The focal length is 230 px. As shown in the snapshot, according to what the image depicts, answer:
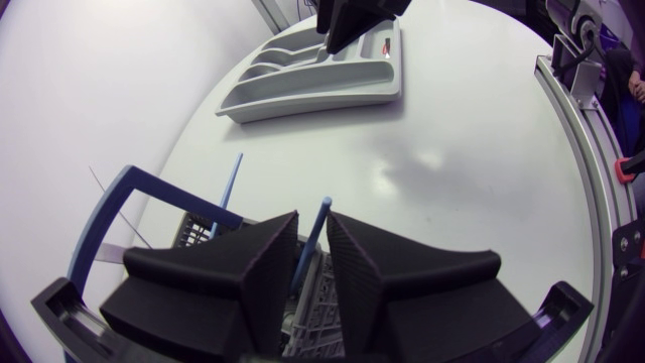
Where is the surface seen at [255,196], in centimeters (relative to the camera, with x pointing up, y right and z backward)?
(-4.8, -8.6, -33.4)

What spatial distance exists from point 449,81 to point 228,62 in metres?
0.83

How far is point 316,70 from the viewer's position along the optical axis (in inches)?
14.86

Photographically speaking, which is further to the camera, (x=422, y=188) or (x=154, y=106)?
(x=154, y=106)

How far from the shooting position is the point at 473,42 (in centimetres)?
30.8

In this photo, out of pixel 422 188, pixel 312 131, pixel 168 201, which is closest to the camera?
pixel 168 201

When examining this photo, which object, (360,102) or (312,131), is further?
(312,131)

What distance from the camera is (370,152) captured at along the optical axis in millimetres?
286

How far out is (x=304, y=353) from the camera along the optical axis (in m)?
0.10

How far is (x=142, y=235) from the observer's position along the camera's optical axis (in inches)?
17.29

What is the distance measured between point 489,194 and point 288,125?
1.057 ft

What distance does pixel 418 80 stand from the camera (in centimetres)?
31.6

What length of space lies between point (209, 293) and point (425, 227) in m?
0.22

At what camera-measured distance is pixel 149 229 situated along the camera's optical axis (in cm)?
43.2

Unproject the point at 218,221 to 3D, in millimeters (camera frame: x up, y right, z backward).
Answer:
(-37, -62, -137)

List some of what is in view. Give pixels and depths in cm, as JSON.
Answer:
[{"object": "blue handle", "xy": [306, 256], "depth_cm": 11.6}]

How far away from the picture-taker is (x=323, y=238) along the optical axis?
249 millimetres

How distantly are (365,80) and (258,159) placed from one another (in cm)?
22.6
